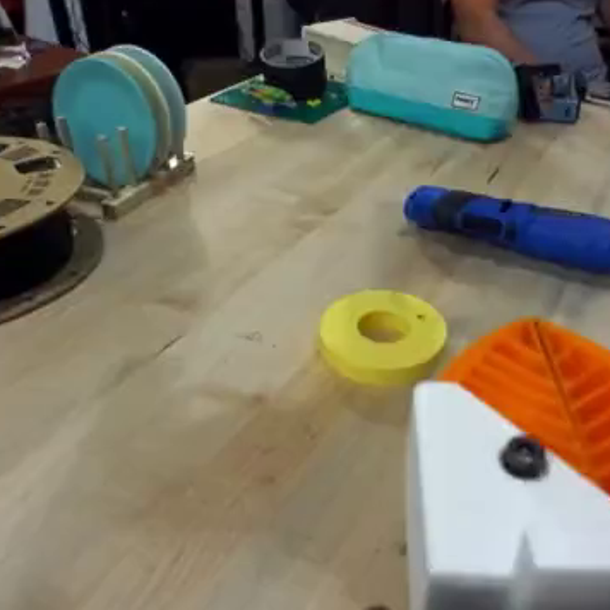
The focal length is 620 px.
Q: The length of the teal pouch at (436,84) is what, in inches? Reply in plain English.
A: The actual length of the teal pouch at (436,84) is close to 9 in.
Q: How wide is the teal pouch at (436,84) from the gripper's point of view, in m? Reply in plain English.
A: The true width of the teal pouch at (436,84) is 0.10 m.
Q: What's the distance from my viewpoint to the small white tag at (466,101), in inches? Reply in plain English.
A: Measured from the camera, the small white tag at (466,101) is 29 in away.
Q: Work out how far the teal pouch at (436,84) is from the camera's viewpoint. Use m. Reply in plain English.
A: The depth of the teal pouch at (436,84) is 0.76 m.
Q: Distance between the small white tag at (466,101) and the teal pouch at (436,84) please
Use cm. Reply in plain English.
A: Taking depth into account, the small white tag at (466,101) and the teal pouch at (436,84) are 5 cm apart.
